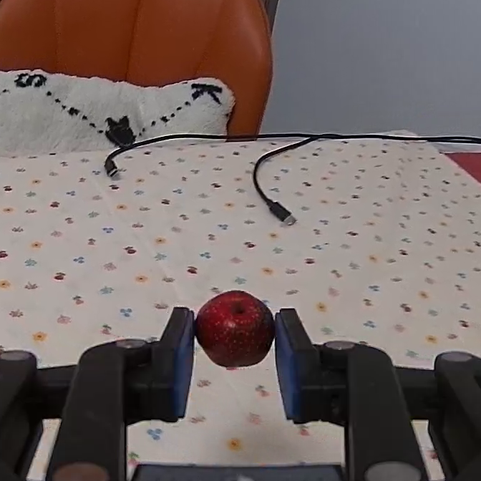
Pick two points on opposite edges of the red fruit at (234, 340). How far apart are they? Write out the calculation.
Physical span ≈ 2.4 cm
Edges: (234, 290), (234, 368)
Span in the image = 368 − 290 = 78 px
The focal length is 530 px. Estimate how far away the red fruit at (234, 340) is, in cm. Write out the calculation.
Distance from the camera = focal length × physical span ÷ span in the image = 530 × 2.4 ÷ 78 = 16.3 cm
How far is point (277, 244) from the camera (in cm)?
40.4
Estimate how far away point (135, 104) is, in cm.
80.1
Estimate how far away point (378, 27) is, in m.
1.371
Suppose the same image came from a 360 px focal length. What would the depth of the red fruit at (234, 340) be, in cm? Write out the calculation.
Distance from the camera = focal length × physical span ÷ span in the image = 360 × 2.4 ÷ 78 = 11.1 cm
